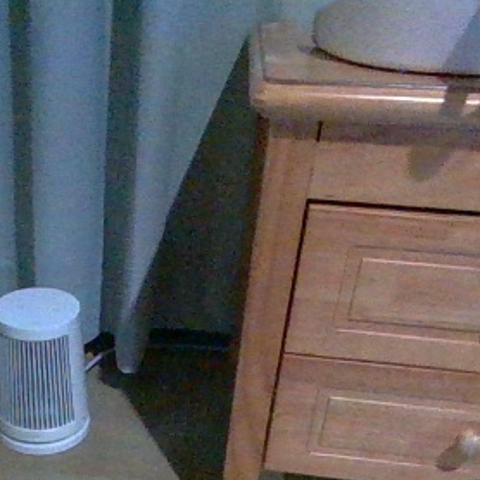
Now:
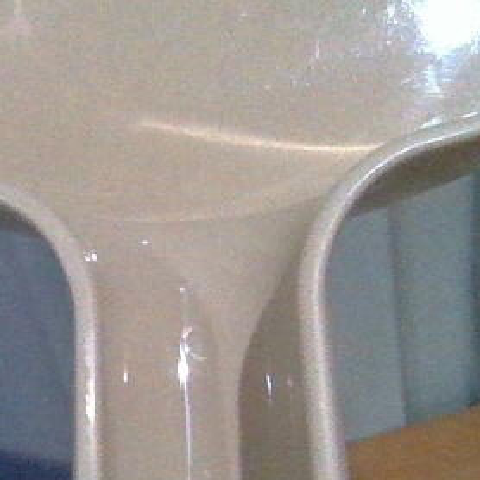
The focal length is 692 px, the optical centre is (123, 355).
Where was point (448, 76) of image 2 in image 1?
out of view
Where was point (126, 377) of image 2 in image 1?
out of view
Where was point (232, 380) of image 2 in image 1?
out of view
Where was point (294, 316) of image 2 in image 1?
out of view
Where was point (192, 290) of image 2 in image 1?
out of view
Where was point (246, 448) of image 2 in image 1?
out of view
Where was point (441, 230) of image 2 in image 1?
out of view
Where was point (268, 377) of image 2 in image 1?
out of view
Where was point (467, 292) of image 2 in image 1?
out of view
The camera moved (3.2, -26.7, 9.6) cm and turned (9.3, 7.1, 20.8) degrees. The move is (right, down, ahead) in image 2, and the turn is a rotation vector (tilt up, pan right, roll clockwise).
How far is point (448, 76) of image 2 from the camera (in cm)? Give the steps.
Match in image 1: out of view, so can't triangulate
Estimated depth ≈ 14.6 cm
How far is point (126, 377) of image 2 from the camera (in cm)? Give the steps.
Match in image 1: out of view, so can't triangulate
Estimated depth ≈ 8.6 cm
